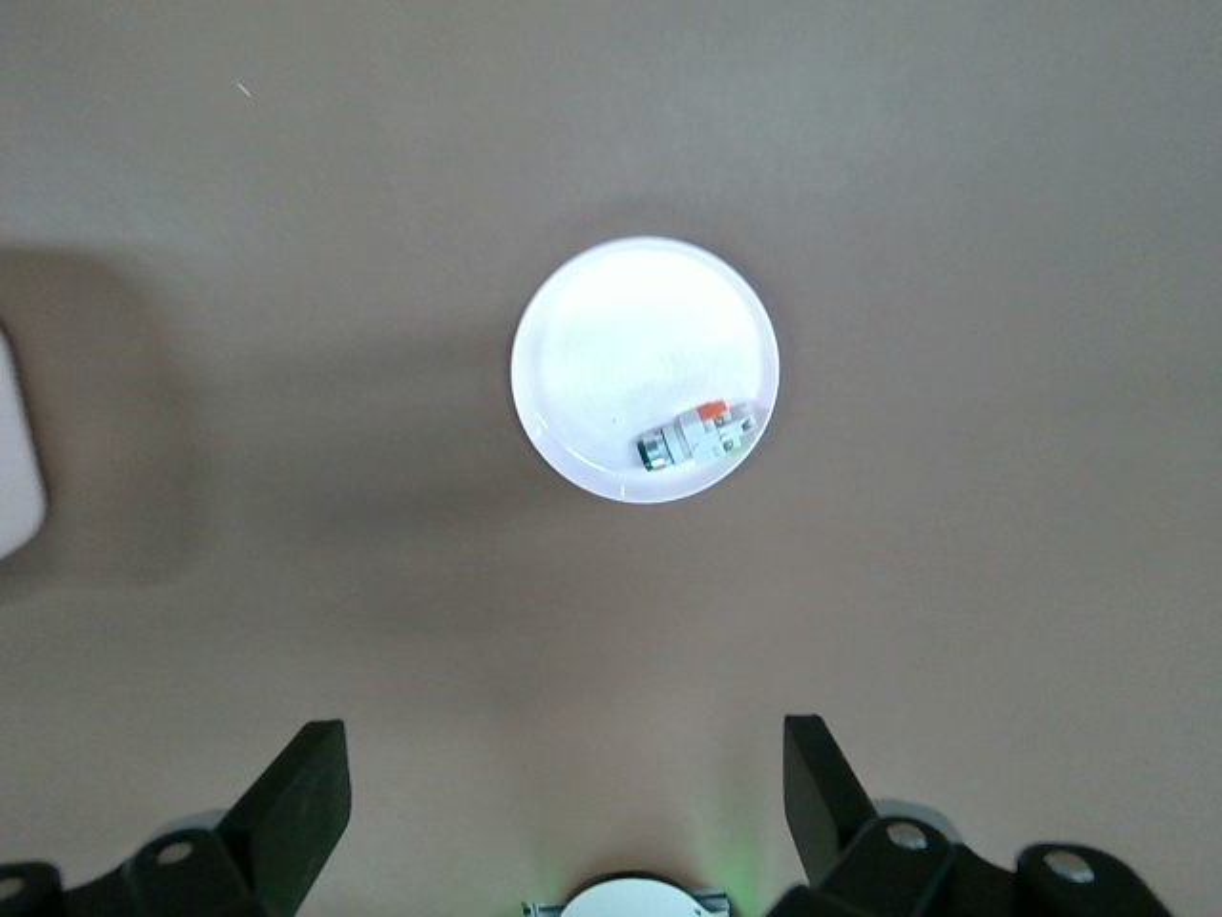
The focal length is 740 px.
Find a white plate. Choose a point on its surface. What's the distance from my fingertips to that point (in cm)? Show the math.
Where the fingertips would meet: pixel (566, 730), depth ≈ 16.4 cm
White plate: pixel (646, 329), depth ≈ 51.1 cm
Forward = object depth - fingertip depth = 51.1 - 16.4 = 34.7 cm
Right of the fingertips ≈ 3.2 cm
Down from the fingertips ≈ -15.1 cm
Total distance = √(forward² + right² + down²) = √(34.7² + 3.2² + (-15.1)²) = 38.0 cm
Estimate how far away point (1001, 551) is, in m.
0.565
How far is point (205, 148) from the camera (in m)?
0.485
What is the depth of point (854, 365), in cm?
52.3
